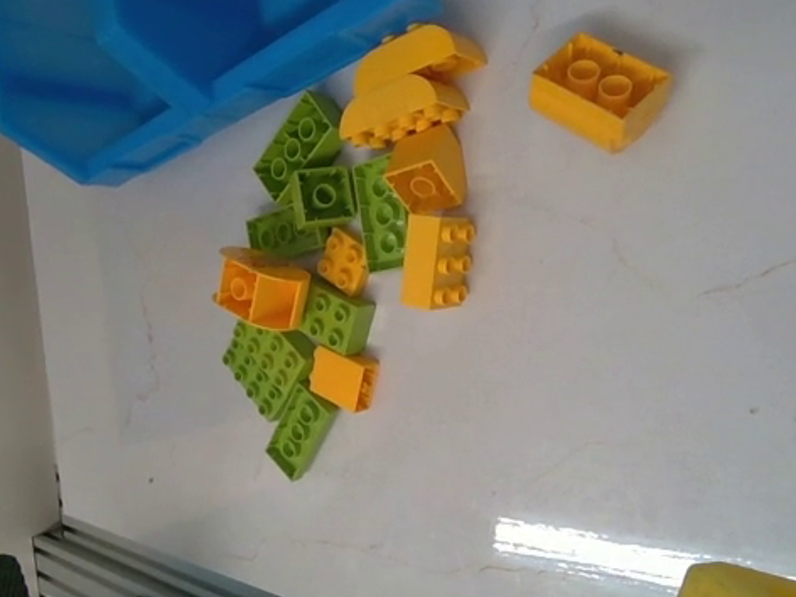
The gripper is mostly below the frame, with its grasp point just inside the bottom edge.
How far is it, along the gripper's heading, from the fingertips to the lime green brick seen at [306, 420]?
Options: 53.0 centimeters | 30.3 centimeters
30.3 centimeters
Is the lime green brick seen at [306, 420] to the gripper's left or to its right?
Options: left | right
left
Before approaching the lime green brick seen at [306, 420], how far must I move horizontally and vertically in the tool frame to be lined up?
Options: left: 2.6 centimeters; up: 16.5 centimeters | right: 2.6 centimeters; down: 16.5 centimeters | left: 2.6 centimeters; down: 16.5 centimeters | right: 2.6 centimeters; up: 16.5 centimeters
left: 2.6 centimeters; down: 16.5 centimeters
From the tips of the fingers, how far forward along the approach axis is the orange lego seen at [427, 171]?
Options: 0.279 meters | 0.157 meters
0.279 meters
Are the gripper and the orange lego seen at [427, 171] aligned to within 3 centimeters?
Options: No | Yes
No
